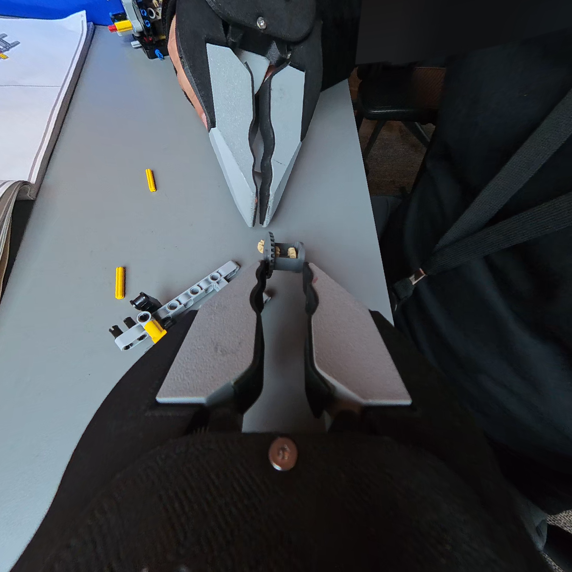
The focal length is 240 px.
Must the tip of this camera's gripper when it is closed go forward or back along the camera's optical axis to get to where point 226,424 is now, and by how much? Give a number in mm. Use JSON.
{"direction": "back", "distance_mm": 95}

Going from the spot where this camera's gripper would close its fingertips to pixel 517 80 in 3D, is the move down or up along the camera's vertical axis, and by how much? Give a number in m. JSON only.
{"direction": "up", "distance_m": 0.114}

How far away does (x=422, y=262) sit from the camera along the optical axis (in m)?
0.218

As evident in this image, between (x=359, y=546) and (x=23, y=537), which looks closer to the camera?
(x=359, y=546)

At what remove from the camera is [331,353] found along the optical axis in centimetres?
7.6

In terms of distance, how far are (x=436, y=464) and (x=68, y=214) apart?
0.258 m

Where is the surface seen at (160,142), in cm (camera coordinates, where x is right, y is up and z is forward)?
(-11.8, 13.4, 22.4)

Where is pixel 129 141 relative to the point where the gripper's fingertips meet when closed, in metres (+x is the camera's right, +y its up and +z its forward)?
(-0.144, 0.118, 0.069)

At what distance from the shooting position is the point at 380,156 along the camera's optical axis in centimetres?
124.7

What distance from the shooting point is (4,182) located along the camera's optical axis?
0.172 m

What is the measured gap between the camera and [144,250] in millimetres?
178

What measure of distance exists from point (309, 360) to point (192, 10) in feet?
0.607

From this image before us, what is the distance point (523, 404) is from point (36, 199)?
40.8 centimetres

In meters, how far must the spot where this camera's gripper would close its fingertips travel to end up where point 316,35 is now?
0.150

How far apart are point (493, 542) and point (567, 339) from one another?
17.6 cm

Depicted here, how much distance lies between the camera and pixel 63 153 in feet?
0.686

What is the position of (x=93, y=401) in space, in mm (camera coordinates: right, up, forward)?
(-110, -66, 137)

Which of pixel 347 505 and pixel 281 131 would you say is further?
pixel 281 131

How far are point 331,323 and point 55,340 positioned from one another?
17.2 centimetres

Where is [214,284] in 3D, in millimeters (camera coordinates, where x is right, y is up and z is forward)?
(-49, 1, 162)

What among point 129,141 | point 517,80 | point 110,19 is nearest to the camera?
point 517,80

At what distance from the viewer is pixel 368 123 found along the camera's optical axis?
1336 millimetres

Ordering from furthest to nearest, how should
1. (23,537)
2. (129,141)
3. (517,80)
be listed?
(129,141)
(517,80)
(23,537)

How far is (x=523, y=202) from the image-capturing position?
0.156 meters

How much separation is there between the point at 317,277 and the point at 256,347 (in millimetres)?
50

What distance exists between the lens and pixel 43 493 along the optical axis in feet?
0.392

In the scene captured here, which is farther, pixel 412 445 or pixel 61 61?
pixel 61 61
